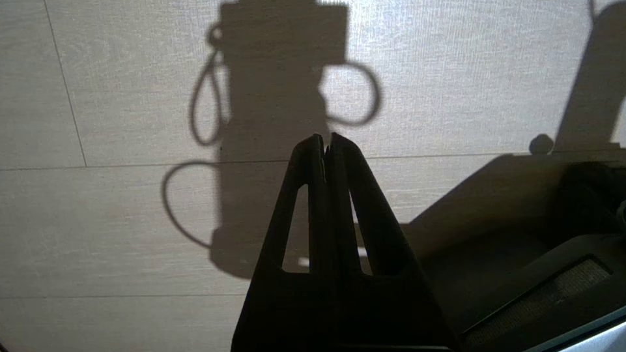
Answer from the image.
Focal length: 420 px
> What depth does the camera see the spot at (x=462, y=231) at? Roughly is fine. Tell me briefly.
Somewhere near 0.54m.
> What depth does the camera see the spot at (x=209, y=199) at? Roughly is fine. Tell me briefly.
Somewhere near 0.51m.
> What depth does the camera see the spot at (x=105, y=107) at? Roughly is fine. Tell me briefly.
Somewhere near 0.46m.
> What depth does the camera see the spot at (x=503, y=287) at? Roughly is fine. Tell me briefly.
Somewhere near 0.36m.
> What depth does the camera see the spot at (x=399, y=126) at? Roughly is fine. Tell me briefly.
Somewhere near 0.48m.
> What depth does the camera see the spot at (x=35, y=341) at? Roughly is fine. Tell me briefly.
Somewhere near 0.62m.
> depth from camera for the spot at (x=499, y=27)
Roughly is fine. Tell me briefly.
Estimated at 0.44m.
